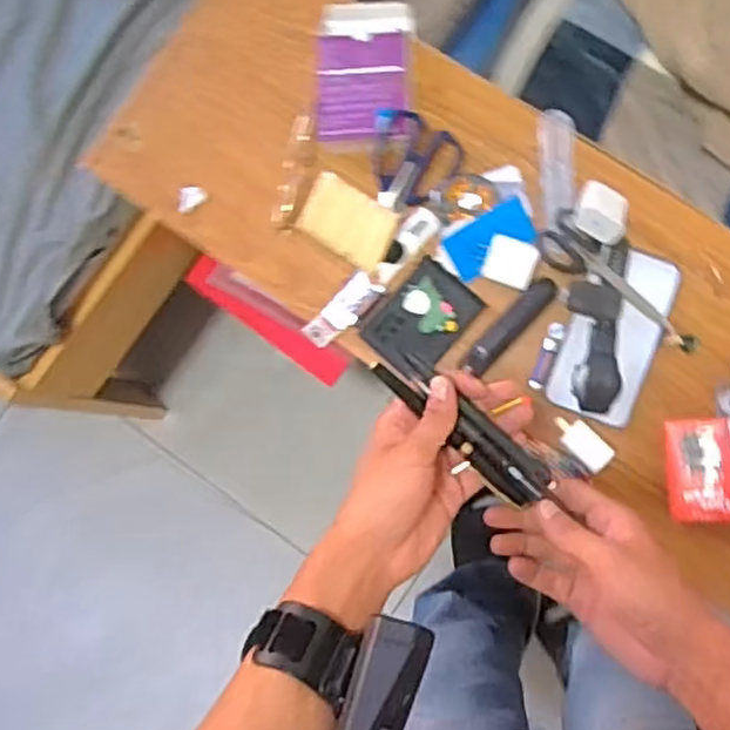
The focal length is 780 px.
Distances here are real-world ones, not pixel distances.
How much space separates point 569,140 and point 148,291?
63.0 cm

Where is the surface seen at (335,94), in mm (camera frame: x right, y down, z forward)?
(-28, -266, 763)

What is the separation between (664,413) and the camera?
69.0 centimetres

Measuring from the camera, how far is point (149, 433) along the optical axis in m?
1.525

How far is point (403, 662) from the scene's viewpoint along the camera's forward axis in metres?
0.404

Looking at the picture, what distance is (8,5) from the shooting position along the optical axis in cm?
105.0

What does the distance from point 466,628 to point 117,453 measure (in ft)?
3.047

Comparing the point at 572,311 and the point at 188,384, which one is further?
the point at 188,384

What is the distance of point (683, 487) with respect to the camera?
26.70 inches

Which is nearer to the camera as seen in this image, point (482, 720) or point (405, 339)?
point (482, 720)

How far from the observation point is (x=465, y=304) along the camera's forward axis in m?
0.748

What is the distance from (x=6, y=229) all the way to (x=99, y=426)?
597 mm

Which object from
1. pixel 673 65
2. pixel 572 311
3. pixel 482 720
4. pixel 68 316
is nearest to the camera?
pixel 482 720

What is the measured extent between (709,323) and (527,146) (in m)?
0.246

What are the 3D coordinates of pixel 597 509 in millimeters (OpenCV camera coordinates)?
(148, 92, 482)

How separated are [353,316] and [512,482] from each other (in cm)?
31.3

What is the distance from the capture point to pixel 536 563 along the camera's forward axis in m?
0.507

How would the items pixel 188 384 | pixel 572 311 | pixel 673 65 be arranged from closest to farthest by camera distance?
pixel 572 311 < pixel 673 65 < pixel 188 384

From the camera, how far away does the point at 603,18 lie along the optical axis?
91.0cm

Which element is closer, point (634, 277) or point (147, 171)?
point (634, 277)

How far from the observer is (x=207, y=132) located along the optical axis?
2.615 ft

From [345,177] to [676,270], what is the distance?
330mm

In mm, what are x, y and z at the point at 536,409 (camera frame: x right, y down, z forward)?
(162, 41, 719)
